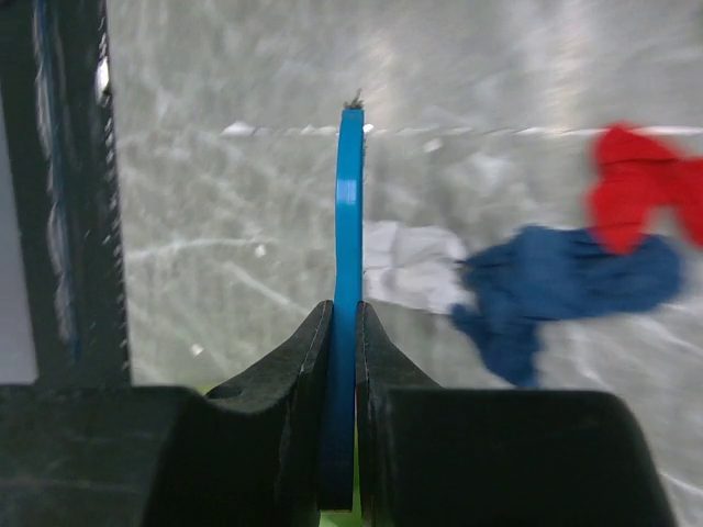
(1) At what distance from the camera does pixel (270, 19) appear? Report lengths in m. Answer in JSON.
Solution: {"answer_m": 0.281}
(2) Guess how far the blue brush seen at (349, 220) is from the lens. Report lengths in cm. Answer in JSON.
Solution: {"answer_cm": 14.2}
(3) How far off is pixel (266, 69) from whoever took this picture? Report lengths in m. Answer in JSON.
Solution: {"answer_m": 0.288}
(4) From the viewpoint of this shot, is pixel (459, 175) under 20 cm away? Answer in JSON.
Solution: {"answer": false}
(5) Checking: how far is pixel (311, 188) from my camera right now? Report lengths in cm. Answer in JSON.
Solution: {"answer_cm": 29.2}
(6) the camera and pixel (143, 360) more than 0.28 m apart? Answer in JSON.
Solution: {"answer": true}
